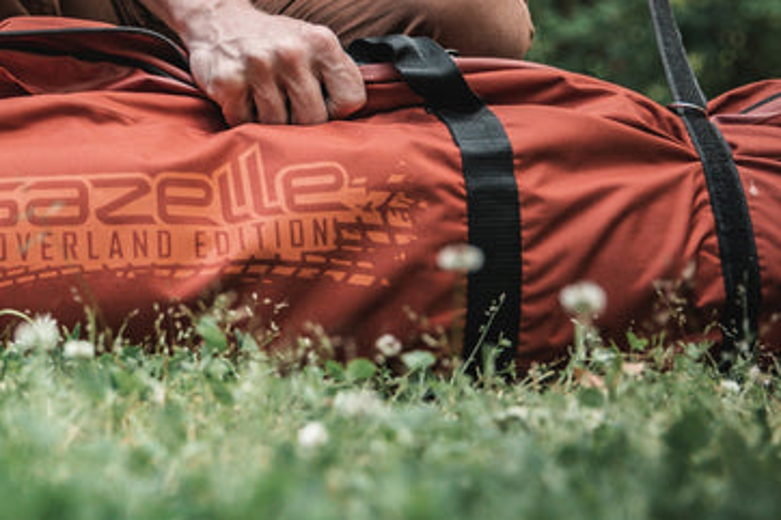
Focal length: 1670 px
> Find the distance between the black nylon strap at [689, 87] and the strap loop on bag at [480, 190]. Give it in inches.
10.6 in
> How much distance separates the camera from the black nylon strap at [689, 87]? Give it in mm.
1499 mm
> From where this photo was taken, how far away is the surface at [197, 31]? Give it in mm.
1442 mm
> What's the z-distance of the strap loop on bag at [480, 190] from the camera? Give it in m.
1.355 m
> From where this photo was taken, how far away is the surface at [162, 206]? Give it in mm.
1339 mm
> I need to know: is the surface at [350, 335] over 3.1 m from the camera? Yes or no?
no
